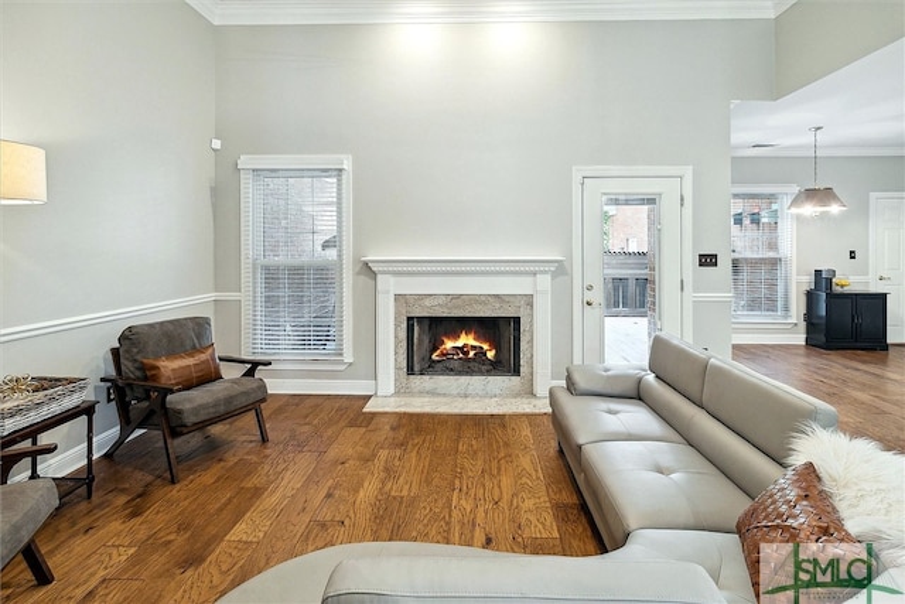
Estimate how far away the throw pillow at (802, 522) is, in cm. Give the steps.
Opposite edges: (744, 560), (833, 503)
Real size ≈ 25.5 cm
Apparent size = √((833 − 744)² + (560 − 503)²) = 106 px
Focal length ≈ 500 px
Depth = focal length × real size ÷ apparent size = 500 × 25.5 ÷ 106 = 120.3 cm
